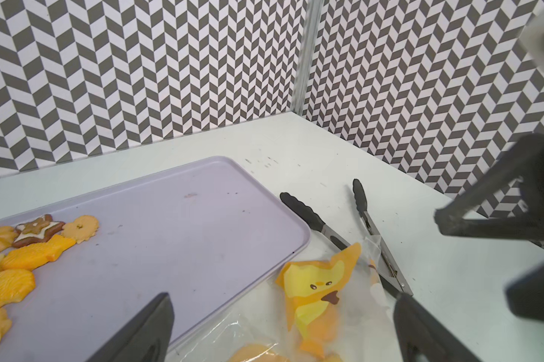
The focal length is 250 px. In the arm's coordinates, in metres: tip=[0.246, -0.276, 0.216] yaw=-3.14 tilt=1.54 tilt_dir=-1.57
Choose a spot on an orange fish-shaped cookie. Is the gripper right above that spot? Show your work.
Orange fish-shaped cookie: pixel (1, 288)
Going straight down, the gripper lands: below the image
Offset right in the image ~ -0.256 m
Offset up in the image ~ 0.106 m
Image right, in the arm's axes = (cos(yaw), sin(yaw)) = (cos(-3.14), sin(-3.14)) = (-1.000, -0.002)
Image up, in the arm's axes = (-sin(yaw), cos(yaw)) = (0.002, -1.000)
Move = offset right * image right + offset up * image up = -0.256 * (-1.000, -0.002) + 0.106 * (0.002, -1.000) = (0.256, -0.105) m
Goal = tip + move = (0.246, -0.276) + (0.256, -0.105) = (0.502, -0.381) m
Distance to move = sqrt(0.256**2 + (-0.105)**2) = 0.277 m
Lined up (within 0.02 m)? 0.277 >= 0.02, so no
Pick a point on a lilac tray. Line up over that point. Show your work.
Lilac tray: pixel (196, 235)
Going straight down, the gripper lands: below the image
Offset right in the image ~ -0.080 m
Offset up in the image ~ 0.210 m
Image right, in the arm's axes = (cos(yaw), sin(yaw)) = (cos(-3.14), sin(-3.14)) = (-1.000, -0.002)
Image up, in the arm's axes = (-sin(yaw), cos(yaw)) = (0.002, -1.000)
Move = offset right * image right + offset up * image up = -0.080 * (-1.000, -0.002) + 0.210 * (0.002, -1.000) = (0.080, -0.210) m
Goal = tip + move = (0.246, -0.276) + (0.080, -0.210) = (0.326, -0.486) m
Distance to move = sqrt(0.080**2 + (-0.210)**2) = 0.225 m
Already lined up (within 0.02 m)? 0.225 >= 0.02, so no
